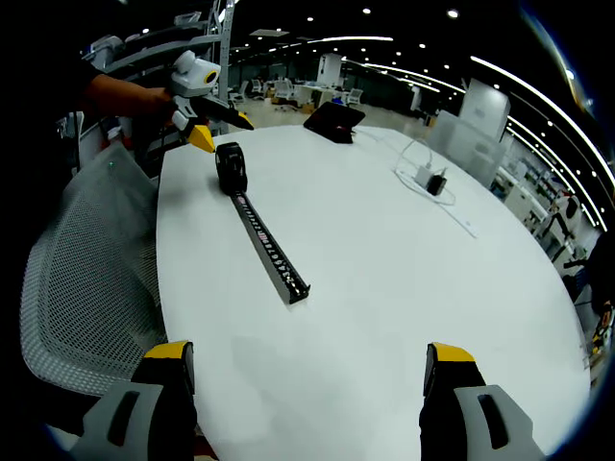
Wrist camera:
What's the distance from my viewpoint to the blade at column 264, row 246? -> Roughly 257 mm.
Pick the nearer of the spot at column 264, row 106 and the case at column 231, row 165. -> The case at column 231, row 165.
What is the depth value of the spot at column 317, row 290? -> Roughly 232 mm.
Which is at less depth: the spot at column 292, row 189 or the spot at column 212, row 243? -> The spot at column 212, row 243.
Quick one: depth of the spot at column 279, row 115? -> Roughly 3194 mm.
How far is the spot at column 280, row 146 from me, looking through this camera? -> Roughly 500 mm.
